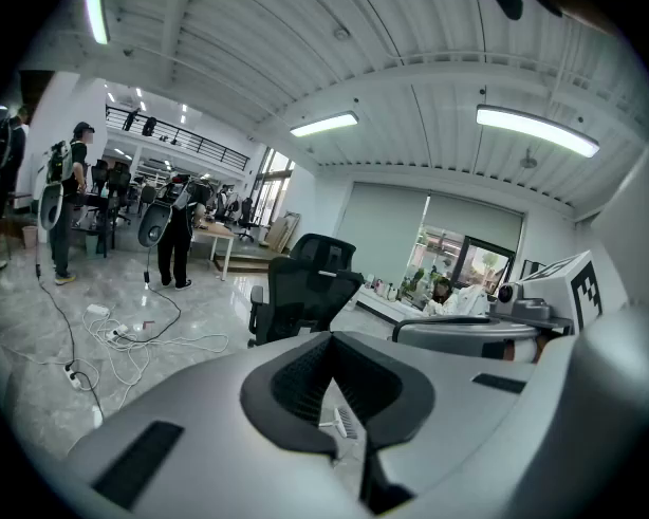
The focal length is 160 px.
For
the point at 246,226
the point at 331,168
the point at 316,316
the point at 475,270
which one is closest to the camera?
the point at 316,316

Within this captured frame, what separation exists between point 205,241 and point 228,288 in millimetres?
1349

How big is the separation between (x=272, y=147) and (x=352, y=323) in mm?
3737

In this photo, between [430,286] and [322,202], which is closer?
[430,286]

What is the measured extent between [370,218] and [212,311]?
319.7 centimetres

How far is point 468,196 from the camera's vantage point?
2098mm

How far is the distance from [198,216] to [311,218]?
2.78 m

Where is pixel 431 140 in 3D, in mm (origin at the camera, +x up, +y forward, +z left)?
(1670, 1633, -1488)

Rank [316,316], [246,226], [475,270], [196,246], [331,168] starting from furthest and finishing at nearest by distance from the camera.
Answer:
[246,226]
[331,168]
[196,246]
[475,270]
[316,316]

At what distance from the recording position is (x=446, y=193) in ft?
7.85

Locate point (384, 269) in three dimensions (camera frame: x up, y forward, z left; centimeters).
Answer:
(-19.7, 311.2, -121.3)

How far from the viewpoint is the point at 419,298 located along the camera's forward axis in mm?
2747

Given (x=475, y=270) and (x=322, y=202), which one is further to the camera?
(x=322, y=202)

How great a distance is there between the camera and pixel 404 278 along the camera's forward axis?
292.4 centimetres

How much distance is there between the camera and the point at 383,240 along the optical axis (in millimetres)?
3123

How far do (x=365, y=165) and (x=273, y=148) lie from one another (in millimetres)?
2014

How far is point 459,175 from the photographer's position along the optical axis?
1.99 meters

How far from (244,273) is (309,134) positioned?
2.90 m

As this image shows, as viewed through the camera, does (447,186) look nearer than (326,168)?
Yes

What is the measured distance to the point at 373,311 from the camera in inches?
114.33

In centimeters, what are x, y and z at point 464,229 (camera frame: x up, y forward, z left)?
(51.3, 222.3, -246.3)

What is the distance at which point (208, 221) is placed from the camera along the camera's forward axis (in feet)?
8.17

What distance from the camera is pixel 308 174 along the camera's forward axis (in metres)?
4.19
